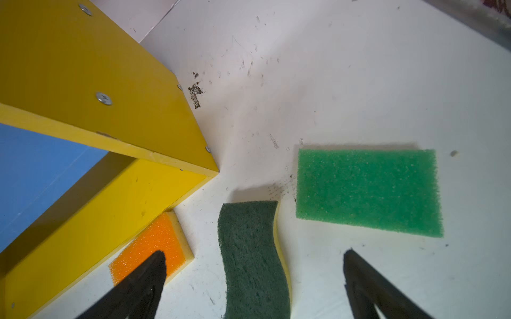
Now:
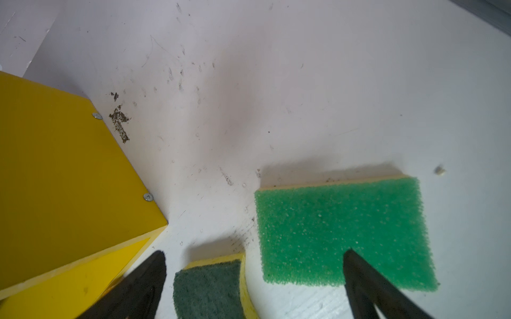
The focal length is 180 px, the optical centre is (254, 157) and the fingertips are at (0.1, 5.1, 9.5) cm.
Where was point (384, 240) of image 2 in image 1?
[401, 193]
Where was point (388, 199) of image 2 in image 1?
[408, 162]
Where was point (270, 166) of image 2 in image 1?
[312, 137]
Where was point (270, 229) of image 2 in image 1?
[307, 177]
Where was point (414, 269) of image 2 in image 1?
[425, 219]
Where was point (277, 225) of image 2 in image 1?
[313, 174]
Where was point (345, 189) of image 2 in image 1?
[374, 152]
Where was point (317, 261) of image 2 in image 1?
[343, 205]
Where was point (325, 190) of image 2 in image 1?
[357, 152]
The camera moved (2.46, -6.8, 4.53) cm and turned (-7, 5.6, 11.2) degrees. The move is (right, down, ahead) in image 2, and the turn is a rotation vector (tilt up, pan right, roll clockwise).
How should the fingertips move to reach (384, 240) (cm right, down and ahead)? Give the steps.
In image 1: (401, 193)
Lens distortion: small
With the camera's turn undone = (401, 193) rotated by (7, -5.6, -11.2) degrees = (375, 144)
Disparity in y = 144 - 240 = -96 px
Pixels from centre = 144 - 157 = -13 px
Depth = (focal length × move down - pixels from centre × move ahead) / disparity = (180 × (-6.8) - (-13) × 4.53) / (-96) = (-1224 - (-58.89)) / (-96) = -1165.11 / (-96) = 12.1 cm
Right of the camera ≈ 8.8 cm
Down from the camera ≈ 5.2 cm
From the fingertips = (right, down, depth) - fingertips = (8.8, 5.2, 12.1) - (0.1, 5.1, 9.5) = (8.7, 0.1, 2.6) cm
Between the fingers? no
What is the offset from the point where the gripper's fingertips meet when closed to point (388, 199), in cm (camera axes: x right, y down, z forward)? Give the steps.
In image 1: (408, 162)
Lens distortion: small
With the camera's turn undone = (408, 162) rotated by (7, -5.6, -11.2) degrees = (378, 114)
Disparity in y = 114 - 199 = -85 px
Pixels from centre = 114 - 157 = -43 px
Depth = (focal length × move down - pixels from centre × move ahead) / disparity = (180 × (-6.8) - (-43) × 4.53) / (-85) = (-1224 - (-194.79)) / (-85) = -1029.21 / (-85) = 12.1 cm
Right of the camera ≈ 9.1 cm
Down from the camera ≈ 2.6 cm
From the fingertips = (right, down, depth) - fingertips = (9.1, 2.6, 12.1) - (0.1, 5.1, 9.5) = (9.0, -2.5, 2.6) cm
Between the fingers? no
